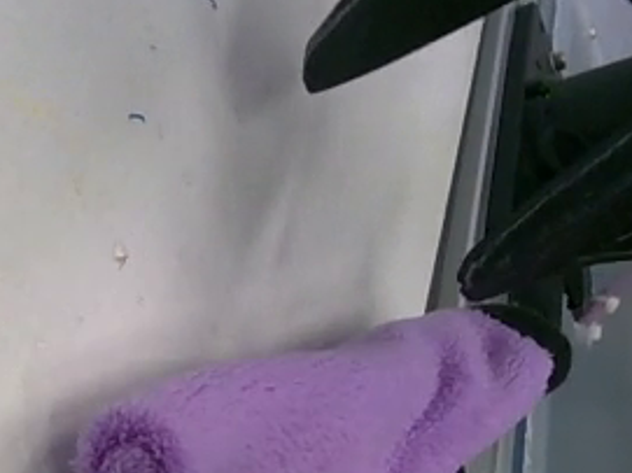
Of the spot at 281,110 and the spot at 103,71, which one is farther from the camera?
Looking at the spot at 103,71 and the spot at 281,110, the one further back is the spot at 281,110.

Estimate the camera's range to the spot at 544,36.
Measured from the camera, the spot at 544,36 is 53.7 cm away.

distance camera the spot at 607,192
Along the camera's viewing axis, the spot at 607,192 is 16.1 cm out.

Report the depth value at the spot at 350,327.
The spot at 350,327 appears at a camera distance of 24.9 cm.

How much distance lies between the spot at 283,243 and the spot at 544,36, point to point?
Measured point to point, the spot at 283,243 and the spot at 544,36 are 35.7 cm apart.

